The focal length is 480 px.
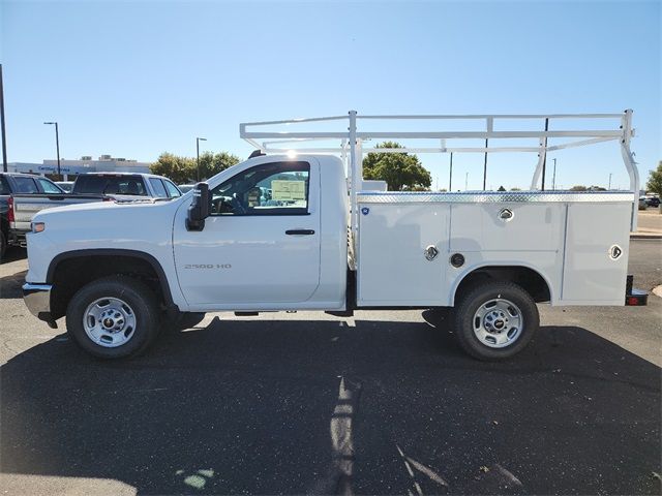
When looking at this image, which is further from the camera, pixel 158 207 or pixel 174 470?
pixel 158 207

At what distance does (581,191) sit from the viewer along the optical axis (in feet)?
14.9

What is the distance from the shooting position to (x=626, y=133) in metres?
4.79

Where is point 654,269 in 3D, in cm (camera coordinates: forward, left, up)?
(1050, -713, -47)

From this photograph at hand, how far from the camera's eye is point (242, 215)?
15.0 feet

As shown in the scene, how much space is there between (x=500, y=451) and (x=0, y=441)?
3.43 m

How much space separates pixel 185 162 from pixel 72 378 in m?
60.9

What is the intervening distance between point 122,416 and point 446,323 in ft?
10.7

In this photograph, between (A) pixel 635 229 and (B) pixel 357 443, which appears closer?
(B) pixel 357 443

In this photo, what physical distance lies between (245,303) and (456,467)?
2.55 meters

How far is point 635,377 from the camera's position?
4.45m

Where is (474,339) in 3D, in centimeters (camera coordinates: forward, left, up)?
(473, -143, -91)

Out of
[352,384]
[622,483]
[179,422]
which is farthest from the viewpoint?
[352,384]

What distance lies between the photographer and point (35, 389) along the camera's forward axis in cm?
413

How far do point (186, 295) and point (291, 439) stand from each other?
1978 millimetres

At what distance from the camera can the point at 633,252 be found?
43.4ft

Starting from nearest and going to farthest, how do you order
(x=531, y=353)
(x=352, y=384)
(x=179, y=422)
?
1. (x=179, y=422)
2. (x=352, y=384)
3. (x=531, y=353)

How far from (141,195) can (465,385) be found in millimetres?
9172

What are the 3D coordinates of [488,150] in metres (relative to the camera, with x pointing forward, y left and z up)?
(6.08, -2.01, 1.25)

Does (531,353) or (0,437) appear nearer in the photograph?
(0,437)

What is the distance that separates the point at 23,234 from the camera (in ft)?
31.3

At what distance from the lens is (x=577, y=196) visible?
4539mm

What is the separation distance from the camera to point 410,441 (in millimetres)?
3297
